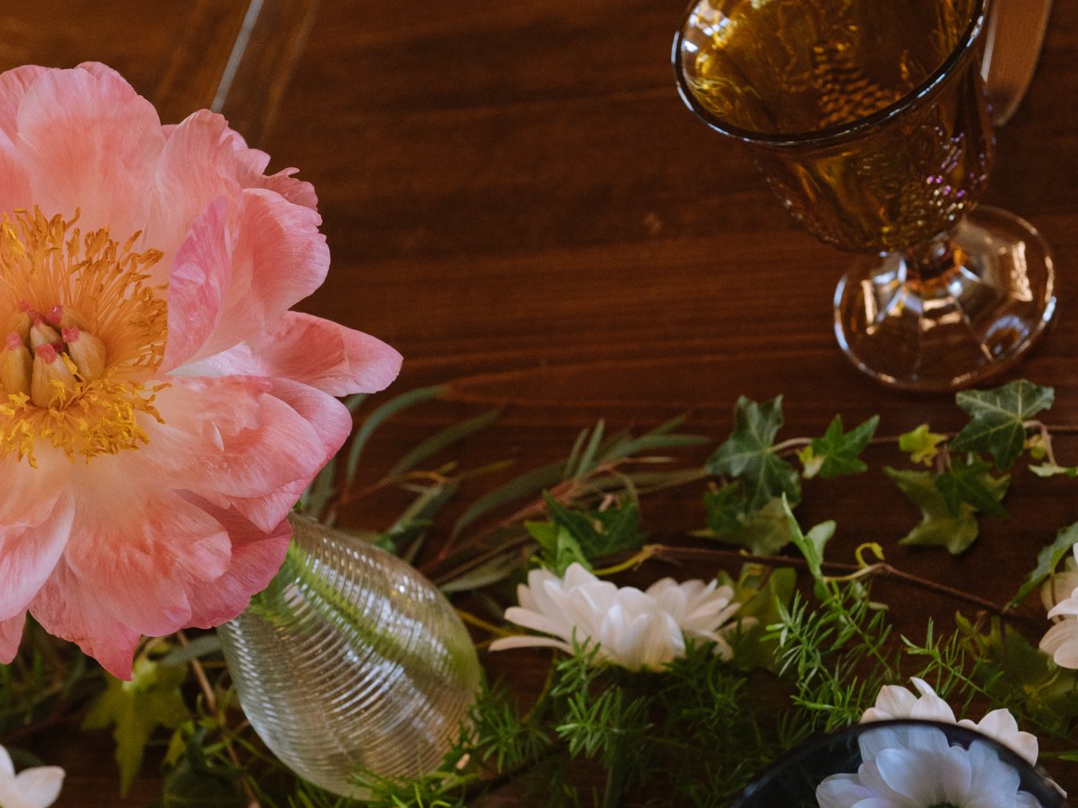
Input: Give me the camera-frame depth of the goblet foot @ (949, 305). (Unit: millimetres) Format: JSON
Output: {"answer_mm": 600}
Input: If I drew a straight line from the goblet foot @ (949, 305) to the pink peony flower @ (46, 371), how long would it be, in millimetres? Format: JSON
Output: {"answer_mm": 266}
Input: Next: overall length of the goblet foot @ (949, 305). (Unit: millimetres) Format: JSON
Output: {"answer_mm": 64}
